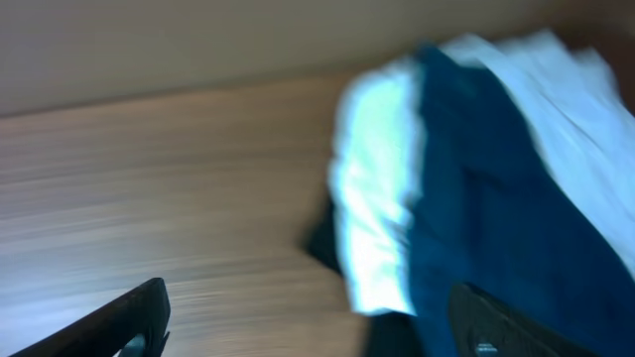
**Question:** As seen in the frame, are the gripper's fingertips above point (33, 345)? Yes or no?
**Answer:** yes

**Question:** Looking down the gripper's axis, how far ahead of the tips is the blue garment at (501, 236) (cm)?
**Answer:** around 16.6 cm

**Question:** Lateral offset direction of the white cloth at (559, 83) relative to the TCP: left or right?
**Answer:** right

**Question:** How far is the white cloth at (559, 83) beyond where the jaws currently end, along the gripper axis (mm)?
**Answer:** around 293 mm

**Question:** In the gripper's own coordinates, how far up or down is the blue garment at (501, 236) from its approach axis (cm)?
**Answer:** down by 9.4 cm

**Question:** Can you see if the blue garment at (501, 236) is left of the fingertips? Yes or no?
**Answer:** no

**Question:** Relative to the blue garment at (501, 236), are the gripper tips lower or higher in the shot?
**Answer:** lower

